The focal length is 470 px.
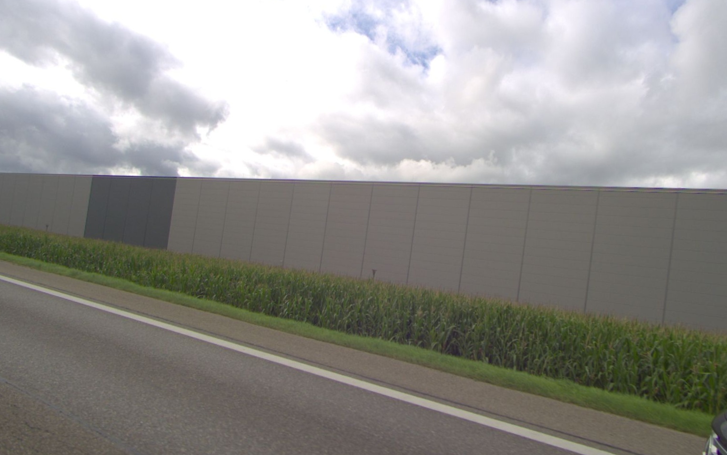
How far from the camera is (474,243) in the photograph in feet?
191

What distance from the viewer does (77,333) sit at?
6723 millimetres

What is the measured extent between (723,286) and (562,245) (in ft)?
50.4

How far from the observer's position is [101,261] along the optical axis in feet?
88.7

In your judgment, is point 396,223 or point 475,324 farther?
point 396,223

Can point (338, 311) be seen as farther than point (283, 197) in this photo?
No

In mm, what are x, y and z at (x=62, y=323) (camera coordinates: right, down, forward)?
(-4559, 1402, 7195)

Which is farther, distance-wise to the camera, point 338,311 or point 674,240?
point 674,240

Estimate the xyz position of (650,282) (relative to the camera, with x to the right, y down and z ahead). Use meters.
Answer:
(29.65, 5.38, 47.39)

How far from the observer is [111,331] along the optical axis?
7.06 m

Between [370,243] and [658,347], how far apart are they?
5543cm

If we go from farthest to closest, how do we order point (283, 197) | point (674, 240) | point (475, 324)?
point (283, 197) → point (674, 240) → point (475, 324)

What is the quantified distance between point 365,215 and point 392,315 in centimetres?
5133

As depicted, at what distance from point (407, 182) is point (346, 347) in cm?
5693

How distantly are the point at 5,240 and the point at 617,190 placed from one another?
54762 mm

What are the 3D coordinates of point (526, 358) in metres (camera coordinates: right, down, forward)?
(4.76, 3.68, 13.38)

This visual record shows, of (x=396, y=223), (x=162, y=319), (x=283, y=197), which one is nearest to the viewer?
(x=162, y=319)

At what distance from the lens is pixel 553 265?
52766mm

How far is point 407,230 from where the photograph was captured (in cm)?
6358

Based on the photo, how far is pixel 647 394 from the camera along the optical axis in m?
10.1

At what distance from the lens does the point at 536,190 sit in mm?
55142

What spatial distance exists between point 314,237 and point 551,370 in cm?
6104

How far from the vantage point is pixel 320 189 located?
72637mm
